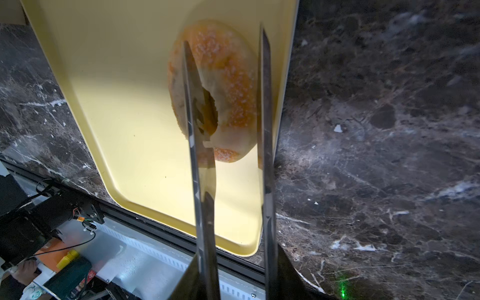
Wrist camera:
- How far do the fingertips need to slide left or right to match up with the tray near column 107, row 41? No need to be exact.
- About 5 inches to the left, I think.
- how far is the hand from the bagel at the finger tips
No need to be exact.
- It measures 4 inches.
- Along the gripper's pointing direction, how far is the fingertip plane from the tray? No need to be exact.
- 5 inches more.
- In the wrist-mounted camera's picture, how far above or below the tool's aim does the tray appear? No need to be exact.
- Target offset 4 inches up.
